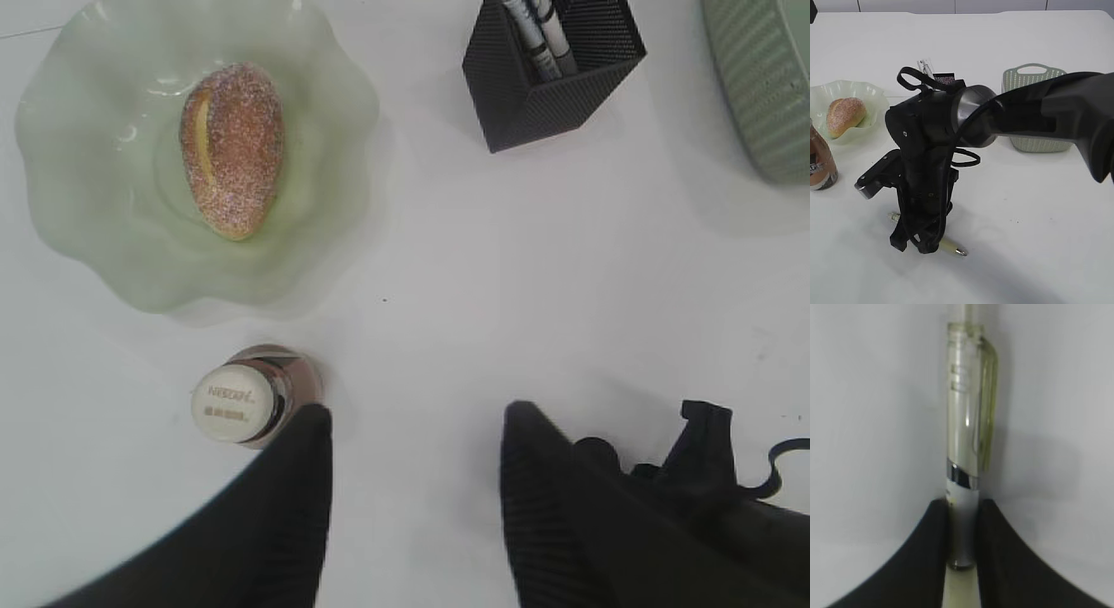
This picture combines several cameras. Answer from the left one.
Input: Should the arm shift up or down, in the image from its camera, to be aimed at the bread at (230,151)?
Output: up
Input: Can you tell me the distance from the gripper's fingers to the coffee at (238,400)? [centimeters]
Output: 15.6
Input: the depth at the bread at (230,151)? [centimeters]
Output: 37.6
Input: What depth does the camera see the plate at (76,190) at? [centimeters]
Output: 39.3
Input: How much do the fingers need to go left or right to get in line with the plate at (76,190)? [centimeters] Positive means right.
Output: -21.0
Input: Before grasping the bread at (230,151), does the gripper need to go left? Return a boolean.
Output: True
